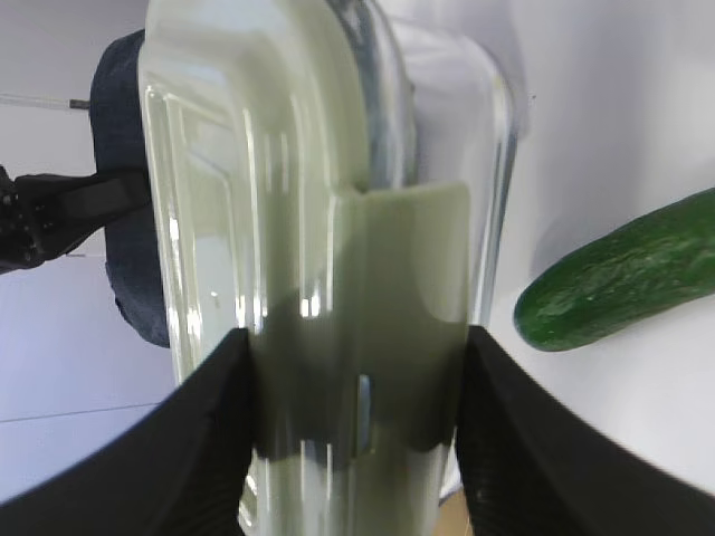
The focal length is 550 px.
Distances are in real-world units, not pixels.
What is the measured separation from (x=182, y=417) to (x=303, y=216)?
0.035 metres

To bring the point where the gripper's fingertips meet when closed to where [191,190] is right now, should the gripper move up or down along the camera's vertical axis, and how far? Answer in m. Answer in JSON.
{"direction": "up", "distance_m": 0.039}

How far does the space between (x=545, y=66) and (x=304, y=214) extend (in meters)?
0.305

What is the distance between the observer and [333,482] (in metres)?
0.094

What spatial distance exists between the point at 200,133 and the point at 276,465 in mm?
68

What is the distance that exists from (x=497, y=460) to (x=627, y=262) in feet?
0.600

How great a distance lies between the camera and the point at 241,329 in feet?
0.365

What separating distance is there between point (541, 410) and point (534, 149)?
0.291m

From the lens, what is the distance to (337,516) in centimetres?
9.6

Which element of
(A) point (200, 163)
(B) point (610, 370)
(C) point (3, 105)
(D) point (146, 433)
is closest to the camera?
(D) point (146, 433)

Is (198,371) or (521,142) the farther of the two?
(521,142)

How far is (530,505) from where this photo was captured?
7.0 centimetres

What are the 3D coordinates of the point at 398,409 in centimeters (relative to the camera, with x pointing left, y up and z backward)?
(-0.6, -2.7, -9.1)

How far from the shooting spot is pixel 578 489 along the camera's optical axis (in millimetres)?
64

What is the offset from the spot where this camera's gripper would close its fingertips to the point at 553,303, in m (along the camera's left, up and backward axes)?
(-0.097, -0.002, -0.153)

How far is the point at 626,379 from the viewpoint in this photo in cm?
29.0

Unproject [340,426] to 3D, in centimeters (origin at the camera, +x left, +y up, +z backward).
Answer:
(0.3, -2.9, -9.0)

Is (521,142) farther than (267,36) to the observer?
Yes

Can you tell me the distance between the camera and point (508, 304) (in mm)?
368

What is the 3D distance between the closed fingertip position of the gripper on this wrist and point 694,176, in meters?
0.216

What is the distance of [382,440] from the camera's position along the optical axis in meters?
0.092

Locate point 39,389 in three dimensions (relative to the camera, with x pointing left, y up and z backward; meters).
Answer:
(0.794, -0.347, -1.370)

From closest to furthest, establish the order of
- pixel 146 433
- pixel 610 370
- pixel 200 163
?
pixel 146 433 → pixel 200 163 → pixel 610 370

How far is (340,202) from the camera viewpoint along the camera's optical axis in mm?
78

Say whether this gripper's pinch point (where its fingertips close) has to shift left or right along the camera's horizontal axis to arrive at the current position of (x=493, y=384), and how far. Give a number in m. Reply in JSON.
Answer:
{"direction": "right", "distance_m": 0.023}
